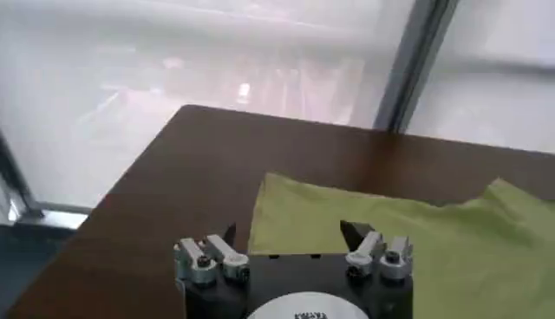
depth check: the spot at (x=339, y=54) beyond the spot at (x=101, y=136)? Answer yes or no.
no
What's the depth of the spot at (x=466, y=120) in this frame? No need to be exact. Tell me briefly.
I'd say 813 mm.
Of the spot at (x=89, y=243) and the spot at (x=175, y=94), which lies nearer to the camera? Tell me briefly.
It looks like the spot at (x=89, y=243) is nearer.
